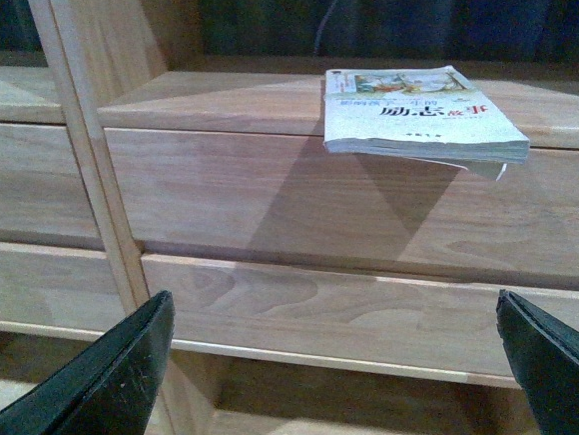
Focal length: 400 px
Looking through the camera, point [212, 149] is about 367 mm away.
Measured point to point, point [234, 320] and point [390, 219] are 229 mm apart.
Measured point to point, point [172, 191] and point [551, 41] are 621 mm apart.
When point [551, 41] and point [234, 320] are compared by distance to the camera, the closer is point [234, 320].
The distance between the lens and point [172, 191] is 397 mm.
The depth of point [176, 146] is 371 mm.
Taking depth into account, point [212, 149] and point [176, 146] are 34 mm apart.
